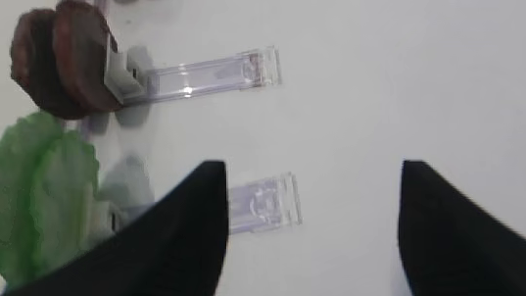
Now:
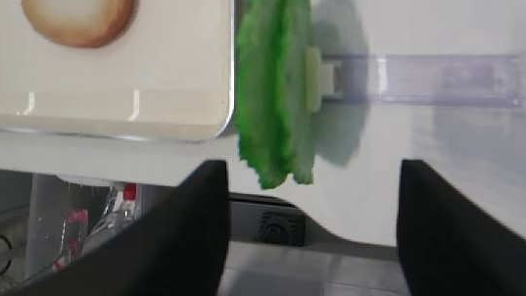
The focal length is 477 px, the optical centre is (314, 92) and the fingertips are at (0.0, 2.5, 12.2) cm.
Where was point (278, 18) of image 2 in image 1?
[39, 152]
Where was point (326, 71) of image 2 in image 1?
[100, 207]
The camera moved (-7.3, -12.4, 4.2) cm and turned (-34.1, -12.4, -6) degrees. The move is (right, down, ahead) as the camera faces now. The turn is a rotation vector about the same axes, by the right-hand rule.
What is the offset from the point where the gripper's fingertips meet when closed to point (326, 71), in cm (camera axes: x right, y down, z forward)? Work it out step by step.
In image 1: (100, 207)
Lens distortion: small
Without the rotation = (100, 207) rotated by (34.1, 12.4, 6) degrees = (215, -103)
Shift in y = -103 - 71 = -174 px
Pixels from centre = -103 - 92 = -195 px
Depth = (focal length * move down - pixels from centre * move ahead) / shift = (477 * (-12.4) - (-195) * 4.2) / (-174) = (-5914.8 - (-819)) / (-174) = -5095.8 / (-174) = 29.3 cm
Right of the camera = (x - centre x) * depth / focal length = (326 - 314) * 29.3 / 477 = 0.7 cm
Down from the camera = (y - centre y) * depth / focal length = (71 - 92) * 29.3 / 477 = -1.3 cm
Offset = (right, down, depth) - fingertips = (0.7, -1.3, 29.3) - (0.0, 2.5, 12.2) = (0.7, -3.8, 17.1) cm
Would the fingertips close on that exact spot? no
